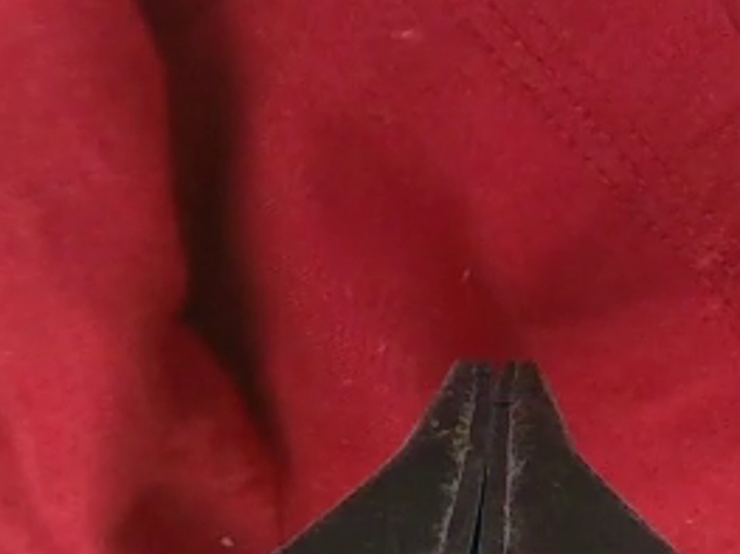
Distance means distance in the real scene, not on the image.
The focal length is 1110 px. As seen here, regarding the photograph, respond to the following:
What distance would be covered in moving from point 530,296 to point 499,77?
0.115 feet

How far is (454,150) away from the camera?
146mm

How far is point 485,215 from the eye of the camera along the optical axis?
15.1 cm

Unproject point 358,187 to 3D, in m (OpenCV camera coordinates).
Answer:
(-0.001, -0.012, 0.148)

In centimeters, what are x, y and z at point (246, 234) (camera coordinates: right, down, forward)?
(-1.6, -0.6, 15.4)

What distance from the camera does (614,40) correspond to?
13.4 centimetres

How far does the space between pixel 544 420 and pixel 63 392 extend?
0.069 metres

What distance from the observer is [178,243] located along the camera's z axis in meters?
0.149

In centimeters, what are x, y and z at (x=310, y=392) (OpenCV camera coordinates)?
(-0.8, 1.7, 16.4)

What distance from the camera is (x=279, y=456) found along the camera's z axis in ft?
0.577

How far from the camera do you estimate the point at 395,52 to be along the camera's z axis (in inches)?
5.46

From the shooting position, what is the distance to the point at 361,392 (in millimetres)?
160

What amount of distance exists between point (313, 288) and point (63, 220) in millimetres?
33

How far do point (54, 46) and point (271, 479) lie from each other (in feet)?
0.256

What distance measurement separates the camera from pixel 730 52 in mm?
132

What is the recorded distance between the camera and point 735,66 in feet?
0.437

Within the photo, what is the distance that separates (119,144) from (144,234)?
0.012 metres

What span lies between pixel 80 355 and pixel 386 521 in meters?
0.070
